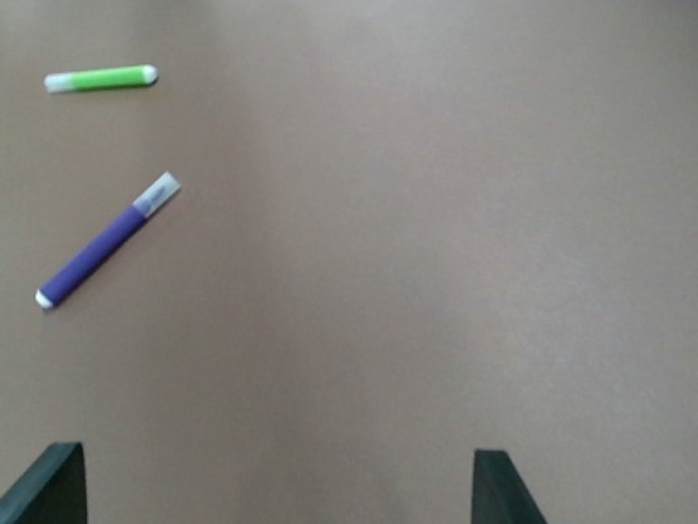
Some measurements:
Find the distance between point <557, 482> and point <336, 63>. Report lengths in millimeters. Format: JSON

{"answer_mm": 344}

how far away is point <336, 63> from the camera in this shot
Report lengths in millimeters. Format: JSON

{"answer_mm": 511}

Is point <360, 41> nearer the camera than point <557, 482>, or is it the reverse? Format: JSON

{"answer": "point <557, 482>"}

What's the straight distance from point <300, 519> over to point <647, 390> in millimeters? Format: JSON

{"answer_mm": 179}

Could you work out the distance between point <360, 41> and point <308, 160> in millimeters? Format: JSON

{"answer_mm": 120}

